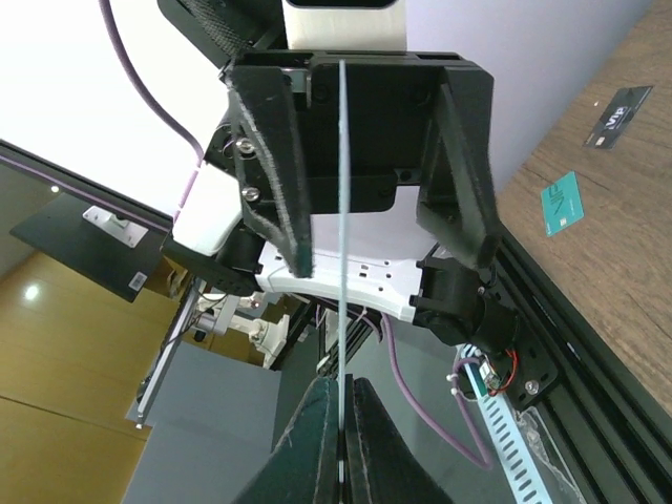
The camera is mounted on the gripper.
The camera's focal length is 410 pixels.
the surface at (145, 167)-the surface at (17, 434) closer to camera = surface at (145, 167)
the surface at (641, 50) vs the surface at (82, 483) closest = surface at (641, 50)
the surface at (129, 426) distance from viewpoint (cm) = 300.3
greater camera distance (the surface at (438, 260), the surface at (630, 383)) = surface at (438, 260)
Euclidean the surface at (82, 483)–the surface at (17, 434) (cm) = 55.2
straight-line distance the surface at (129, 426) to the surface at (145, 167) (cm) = 294.6
